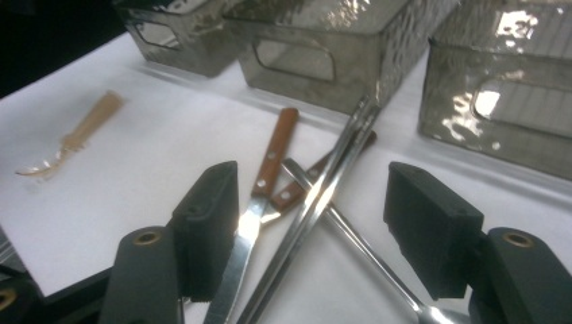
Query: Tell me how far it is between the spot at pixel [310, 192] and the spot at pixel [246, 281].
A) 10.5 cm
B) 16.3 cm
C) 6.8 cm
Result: C)
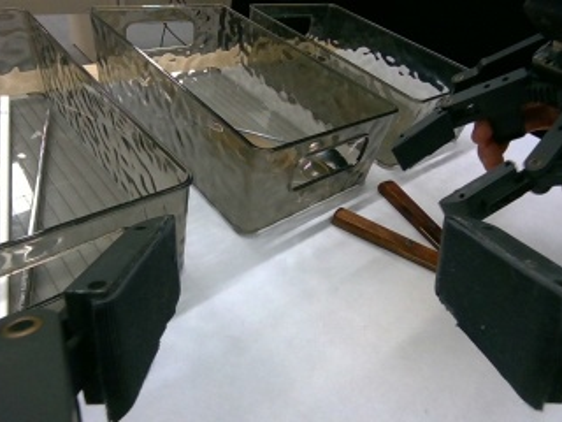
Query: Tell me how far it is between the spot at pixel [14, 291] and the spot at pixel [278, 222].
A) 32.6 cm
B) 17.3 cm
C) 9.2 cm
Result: B)
